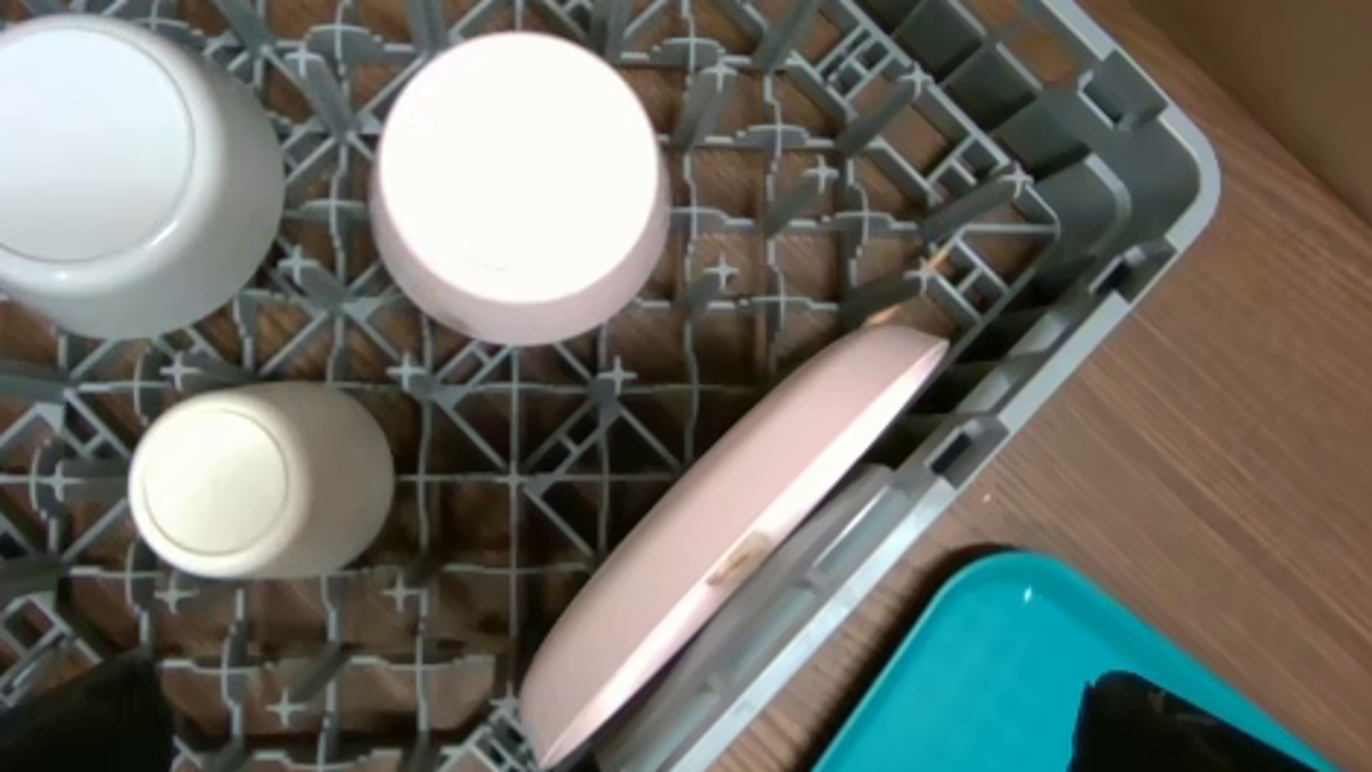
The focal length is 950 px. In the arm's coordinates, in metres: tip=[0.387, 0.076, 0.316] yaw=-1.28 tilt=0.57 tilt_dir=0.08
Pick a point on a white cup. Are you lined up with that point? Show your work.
White cup: pixel (103, 150)
Going straight down, the gripper lands at: (528, 526)
Error right in the image ≈ -0.146 m
Error up in the image ≈ 0.129 m
Image right, in the arm's axes = (cos(yaw), sin(yaw)) = (cos(-1.28), sin(-1.28)) = (0.287, -0.958)
Image up, in the arm's axes = (-sin(yaw), cos(yaw)) = (0.958, 0.287)
Move = error right * image right + error up * image up = -0.146 * (0.287, -0.958) + 0.129 * (0.958, 0.287) = (0.082, 0.177) m
Goal = tip + move = (0.387, 0.076) + (0.082, 0.177) = (0.469, 0.253) m
Length of the move = sqrt(0.082^2 + 0.177^2) = 0.195 m
Lined up (within 0.02 m)? 0.195 >= 0.02, so no
